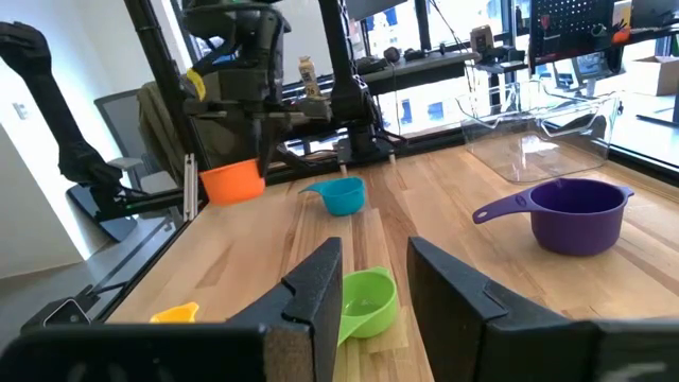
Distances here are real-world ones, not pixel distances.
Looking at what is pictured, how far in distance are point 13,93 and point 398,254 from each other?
3.201 metres

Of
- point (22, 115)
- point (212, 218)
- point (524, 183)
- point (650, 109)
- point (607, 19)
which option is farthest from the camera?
point (650, 109)

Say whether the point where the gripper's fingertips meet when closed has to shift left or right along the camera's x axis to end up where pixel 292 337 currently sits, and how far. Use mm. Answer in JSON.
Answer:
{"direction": "left", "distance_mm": 17}

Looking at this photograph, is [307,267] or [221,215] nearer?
[307,267]

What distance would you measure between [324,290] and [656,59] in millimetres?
4459

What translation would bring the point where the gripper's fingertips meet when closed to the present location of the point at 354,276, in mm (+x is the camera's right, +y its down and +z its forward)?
(-2, 67, 242)

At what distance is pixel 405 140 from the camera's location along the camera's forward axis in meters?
0.778

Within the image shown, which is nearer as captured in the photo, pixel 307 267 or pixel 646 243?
pixel 307 267

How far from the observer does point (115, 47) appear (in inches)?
124.41

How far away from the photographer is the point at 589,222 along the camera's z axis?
12.85 inches

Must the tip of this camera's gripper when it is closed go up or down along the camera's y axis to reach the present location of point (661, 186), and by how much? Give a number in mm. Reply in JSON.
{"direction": "up", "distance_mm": 25}

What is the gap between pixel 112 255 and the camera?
2.667 meters

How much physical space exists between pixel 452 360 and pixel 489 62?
285.5 cm

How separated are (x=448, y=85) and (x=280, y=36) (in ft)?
2.815

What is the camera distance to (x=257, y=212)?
2.115 feet

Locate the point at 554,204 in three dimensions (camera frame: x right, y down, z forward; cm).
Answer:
(23.6, 1.4, 39.0)

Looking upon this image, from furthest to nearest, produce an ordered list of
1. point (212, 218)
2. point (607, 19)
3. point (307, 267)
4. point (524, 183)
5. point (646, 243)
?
point (607, 19) → point (212, 218) → point (524, 183) → point (646, 243) → point (307, 267)

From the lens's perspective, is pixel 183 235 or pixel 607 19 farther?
pixel 607 19

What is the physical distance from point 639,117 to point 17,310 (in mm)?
4809

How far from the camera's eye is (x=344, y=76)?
683 millimetres

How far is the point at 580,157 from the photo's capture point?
0.534 metres

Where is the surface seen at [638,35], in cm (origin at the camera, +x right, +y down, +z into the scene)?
(182.2, -97.6, 214.0)

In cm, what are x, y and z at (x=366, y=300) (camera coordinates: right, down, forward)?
(2.0, 10.9, 34.6)

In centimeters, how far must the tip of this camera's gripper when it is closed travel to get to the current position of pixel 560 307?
27.2

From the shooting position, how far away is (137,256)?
59.4cm

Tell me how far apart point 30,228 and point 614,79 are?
4955 mm

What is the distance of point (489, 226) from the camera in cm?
43.8
